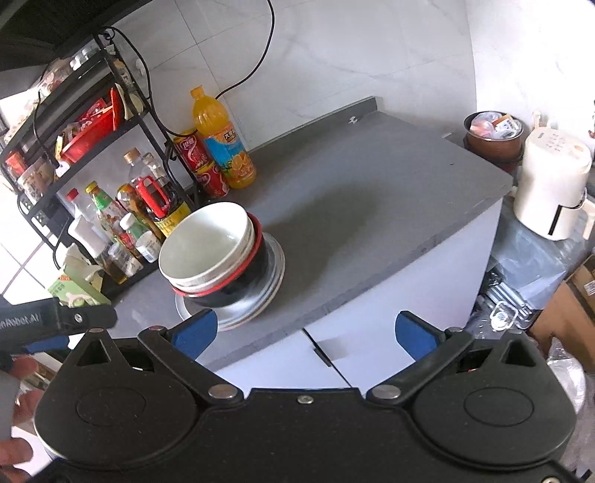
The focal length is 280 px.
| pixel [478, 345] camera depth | 0.075 meters |
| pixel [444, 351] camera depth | 0.072 meters |
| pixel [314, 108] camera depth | 0.716 meters |
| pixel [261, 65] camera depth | 0.590 meters |
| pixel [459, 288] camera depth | 0.616 meters |
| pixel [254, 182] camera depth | 0.693 meters |
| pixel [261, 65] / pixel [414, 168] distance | 0.455 meters |
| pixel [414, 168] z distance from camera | 0.528 meters |
